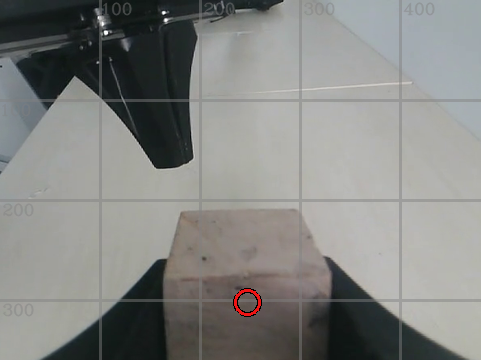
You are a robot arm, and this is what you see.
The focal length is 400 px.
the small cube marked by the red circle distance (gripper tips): 3.3 centimetres
